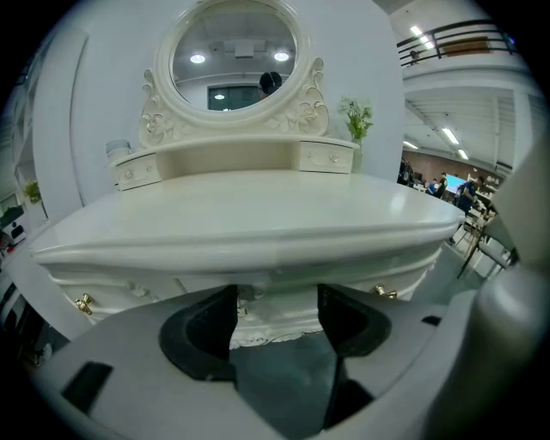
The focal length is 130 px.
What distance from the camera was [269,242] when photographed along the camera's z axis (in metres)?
0.06

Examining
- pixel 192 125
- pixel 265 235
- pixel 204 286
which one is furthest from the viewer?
pixel 192 125

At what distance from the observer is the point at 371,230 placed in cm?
6.8

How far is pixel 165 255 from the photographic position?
0.06m

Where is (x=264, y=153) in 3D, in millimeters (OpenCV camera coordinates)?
(-38, -200, 358)

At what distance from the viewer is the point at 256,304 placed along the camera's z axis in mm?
96

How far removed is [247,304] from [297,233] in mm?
79

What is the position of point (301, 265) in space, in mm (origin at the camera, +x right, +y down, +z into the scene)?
(13, 25, 66)

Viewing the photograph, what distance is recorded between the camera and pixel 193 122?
0.30m

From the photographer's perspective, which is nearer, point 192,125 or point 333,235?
point 333,235

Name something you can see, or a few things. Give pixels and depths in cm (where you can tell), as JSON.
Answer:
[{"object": "oval mirror", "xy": [234, 51]}, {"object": "plant", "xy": [356, 119], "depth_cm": 31.5}, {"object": "tabletop", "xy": [257, 215], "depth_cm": 8.1}]

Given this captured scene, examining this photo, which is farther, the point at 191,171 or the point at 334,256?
the point at 191,171

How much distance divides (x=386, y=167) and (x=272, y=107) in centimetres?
64.3

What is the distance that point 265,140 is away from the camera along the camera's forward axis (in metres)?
0.29

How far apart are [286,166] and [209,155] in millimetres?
241

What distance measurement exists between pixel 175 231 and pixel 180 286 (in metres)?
0.06

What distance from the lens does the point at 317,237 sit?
65 millimetres

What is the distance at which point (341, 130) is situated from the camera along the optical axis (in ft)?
1.28
